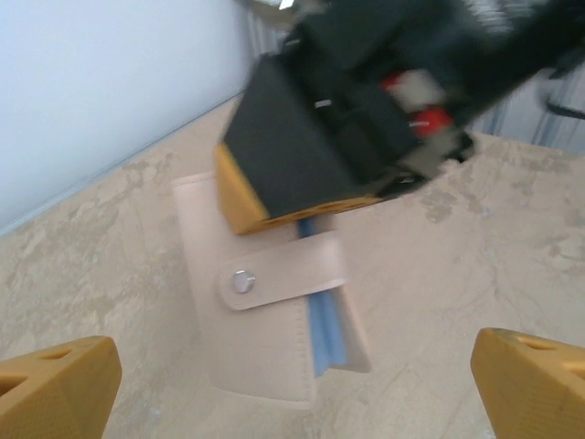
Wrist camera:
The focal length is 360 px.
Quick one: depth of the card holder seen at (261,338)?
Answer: approximately 149mm
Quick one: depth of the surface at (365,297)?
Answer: approximately 345mm
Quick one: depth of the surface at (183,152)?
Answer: approximately 590mm
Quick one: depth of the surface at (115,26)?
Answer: approximately 582mm
